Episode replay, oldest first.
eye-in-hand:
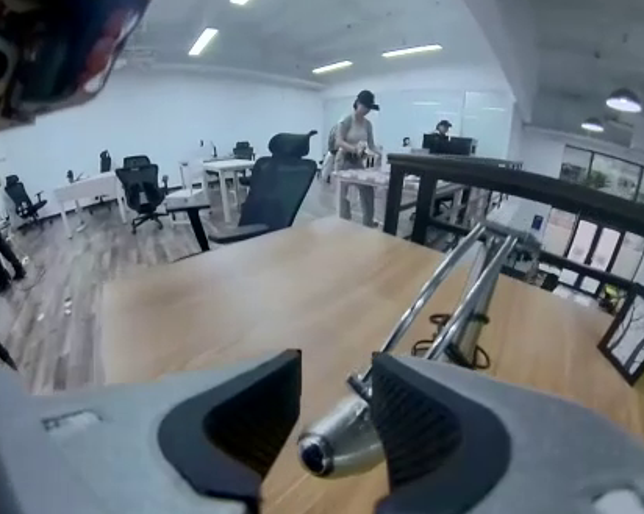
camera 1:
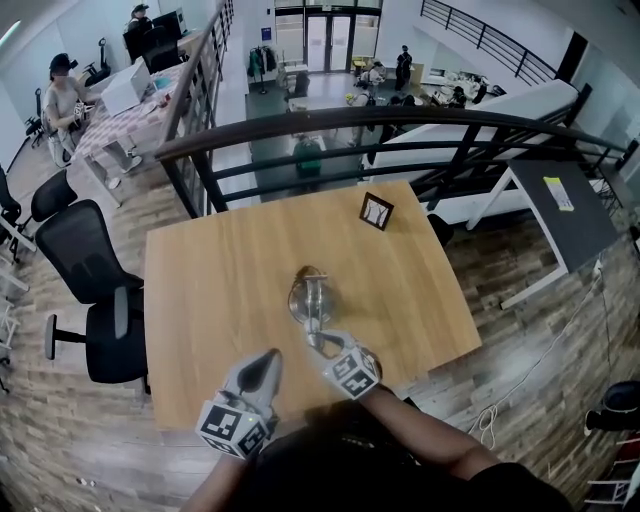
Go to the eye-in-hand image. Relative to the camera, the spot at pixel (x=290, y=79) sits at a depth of 15.7 feet.
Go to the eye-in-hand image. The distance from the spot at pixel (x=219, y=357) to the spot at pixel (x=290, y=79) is 20.7 feet.
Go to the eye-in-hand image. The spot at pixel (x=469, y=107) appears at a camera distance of 11.5 feet.
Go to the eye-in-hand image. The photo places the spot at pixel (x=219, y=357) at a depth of 1.1 feet.
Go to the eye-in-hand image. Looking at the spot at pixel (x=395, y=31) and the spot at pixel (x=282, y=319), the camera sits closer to the spot at pixel (x=282, y=319).
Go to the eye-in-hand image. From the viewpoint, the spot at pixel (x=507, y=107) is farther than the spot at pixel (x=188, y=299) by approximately 8.6 feet.
